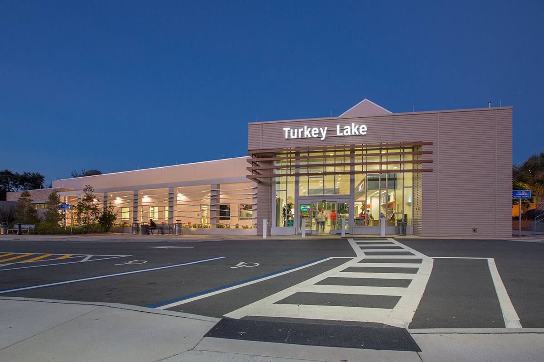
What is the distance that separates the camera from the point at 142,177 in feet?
105

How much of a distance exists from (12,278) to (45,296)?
11.0 ft

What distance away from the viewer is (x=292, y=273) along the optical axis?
8.89 metres

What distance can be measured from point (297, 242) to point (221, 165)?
12074 millimetres

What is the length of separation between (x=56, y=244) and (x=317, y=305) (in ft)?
63.5

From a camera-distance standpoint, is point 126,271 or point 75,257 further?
point 75,257

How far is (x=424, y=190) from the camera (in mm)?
21016

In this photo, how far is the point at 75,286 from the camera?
7707 mm

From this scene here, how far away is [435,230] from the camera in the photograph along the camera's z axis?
20.6 metres

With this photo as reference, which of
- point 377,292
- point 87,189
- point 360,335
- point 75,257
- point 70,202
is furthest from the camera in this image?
point 70,202

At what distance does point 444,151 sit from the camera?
21.0m

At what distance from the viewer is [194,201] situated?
29.6m

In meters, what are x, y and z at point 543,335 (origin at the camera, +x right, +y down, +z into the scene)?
(3.56, 2.02, 4.34)

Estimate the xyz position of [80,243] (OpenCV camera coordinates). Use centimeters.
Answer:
(-1153, 378, 1988)

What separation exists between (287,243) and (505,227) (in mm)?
13552

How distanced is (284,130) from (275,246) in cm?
997

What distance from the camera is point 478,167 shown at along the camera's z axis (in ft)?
67.1

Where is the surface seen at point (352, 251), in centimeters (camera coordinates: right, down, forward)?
(323, 284, 1328)

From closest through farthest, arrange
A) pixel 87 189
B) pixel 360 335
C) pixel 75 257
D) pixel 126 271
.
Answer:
pixel 360 335 < pixel 126 271 < pixel 75 257 < pixel 87 189

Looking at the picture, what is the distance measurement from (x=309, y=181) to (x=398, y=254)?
11.9 meters

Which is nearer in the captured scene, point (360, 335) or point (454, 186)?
point (360, 335)

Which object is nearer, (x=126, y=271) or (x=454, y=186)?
(x=126, y=271)

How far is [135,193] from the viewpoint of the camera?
32594mm
